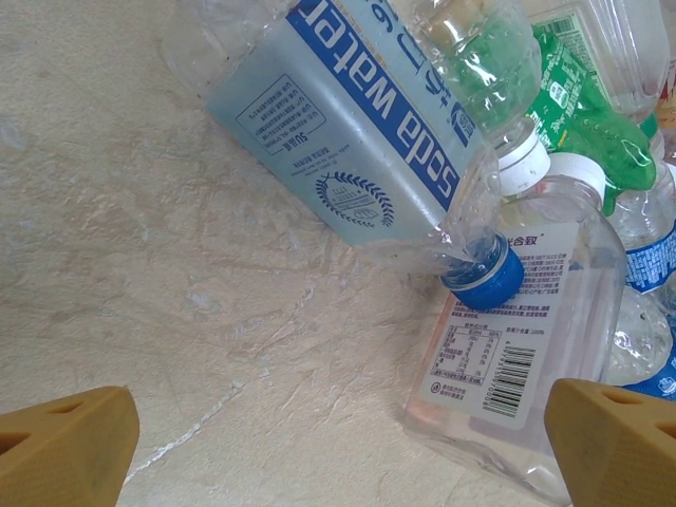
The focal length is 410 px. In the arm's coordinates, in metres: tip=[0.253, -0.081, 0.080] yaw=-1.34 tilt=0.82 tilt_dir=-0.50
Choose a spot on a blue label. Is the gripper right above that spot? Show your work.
Blue label: pixel (651, 264)
Where the gripper would land: (230, 365)
Gap right in the picture ≈ 0.279 m
Gap up in the picture ≈ 0.048 m
Picture right, in the arm's axes = (cos(yaw), sin(yaw)) = (cos(-1.34), sin(-1.34)) = (0.229, -0.973)
Picture up, in the arm's axes = (-sin(yaw), cos(yaw)) = (0.973, 0.229)
Move = gap right × picture right + gap up × picture up = 0.279 × (0.229, -0.973) + 0.048 × (0.973, 0.229) = (0.111, -0.260) m
Goal = tip + move = (0.253, -0.081) + (0.111, -0.260) = (0.364, -0.341) m
Length of the move = √(0.111² + (-0.260)²) = 0.283 m
Lined up (within 0.02 m)? 0.283 ≥ 0.02, so no
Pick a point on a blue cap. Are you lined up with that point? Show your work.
Blue cap: pixel (496, 289)
Where the gripper would land: (230, 365)
Gap right in the picture ≈ 0.100 m
Gap up in the picture ≈ 0.028 m
Picture right, in the arm's axes = (cos(yaw), sin(yaw)) = (cos(-1.34), sin(-1.34)) = (0.229, -0.973)
Picture up, in the arm's axes = (-sin(yaw), cos(yaw)) = (0.973, 0.229)
Move = gap right × picture right + gap up × picture up = 0.100 × (0.229, -0.973) + 0.028 × (0.973, 0.229) = (0.050, -0.091) m
Goal = tip + move = (0.253, -0.081) + (0.050, -0.091) = (0.303, -0.172) m
Length of the move = √(0.050² + (-0.091)²) = 0.104 m
Lined up (within 0.02 m)? 0.104 ≥ 0.02, so no
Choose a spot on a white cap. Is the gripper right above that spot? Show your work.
White cap: pixel (524, 166)
Where the gripper would land: (230, 365)
Gap right in the picture ≈ 0.114 m
Gap up in the picture ≈ 0.082 m
Picture right, in the arm's axes = (cos(yaw), sin(yaw)) = (cos(-1.34), sin(-1.34)) = (0.229, -0.973)
Picture up, in the arm's axes = (-sin(yaw), cos(yaw)) = (0.973, 0.229)
Move = gap right × picture right + gap up × picture up = 0.114 × (0.229, -0.973) + 0.082 × (0.973, 0.229) = (0.106, -0.092) m
Goal = tip + move = (0.253, -0.081) + (0.106, -0.092) = (0.359, -0.173) m
Length of the move = √(0.106² + (-0.092)²) = 0.140 m
Lined up (within 0.02 m)? 0.140 ≥ 0.02, so no
